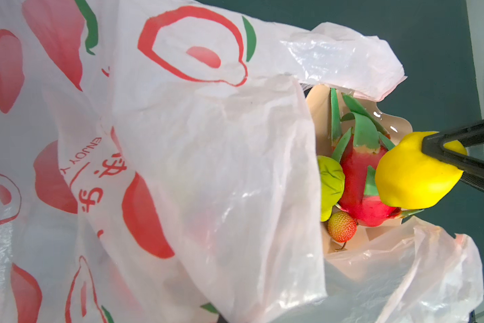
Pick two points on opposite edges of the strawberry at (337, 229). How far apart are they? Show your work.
Actual span ≈ 3.7 cm
Edges: (331, 237), (350, 216)
Apparent span = √((350 - 331)² + (237 - 216)²) = 28 px
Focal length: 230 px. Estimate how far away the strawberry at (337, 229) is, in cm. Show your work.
Depth = focal length · actual span / apparent span = 230 · 3.7 / 28 = 30.4 cm
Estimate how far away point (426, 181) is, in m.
0.207
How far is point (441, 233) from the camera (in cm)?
17.6
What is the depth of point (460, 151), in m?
0.202
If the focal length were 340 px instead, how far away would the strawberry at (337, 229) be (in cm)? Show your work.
Depth = focal length · actual span / apparent span = 340 · 3.7 / 28 = 44.9 cm
